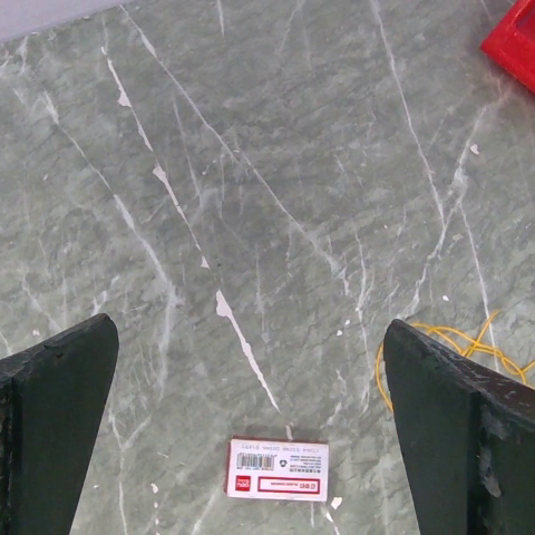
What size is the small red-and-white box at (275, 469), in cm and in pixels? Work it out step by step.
Real size ≈ 6.8 cm
Edges: (227, 466), (326, 473)
Size in the image = √((326 − 227)² + (473 − 466)²) = 99 px
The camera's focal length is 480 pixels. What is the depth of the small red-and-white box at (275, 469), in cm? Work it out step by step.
Distance from the camera = focal length × real size ÷ size in the image = 480 × 6.8 ÷ 99 = 33.0 cm
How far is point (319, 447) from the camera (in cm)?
33.5
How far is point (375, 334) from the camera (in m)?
0.376
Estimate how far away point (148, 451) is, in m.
0.339
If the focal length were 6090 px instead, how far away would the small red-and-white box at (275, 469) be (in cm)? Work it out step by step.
Distance from the camera = focal length × real size ÷ size in the image = 6090 × 6.8 ÷ 99 = 418.3 cm
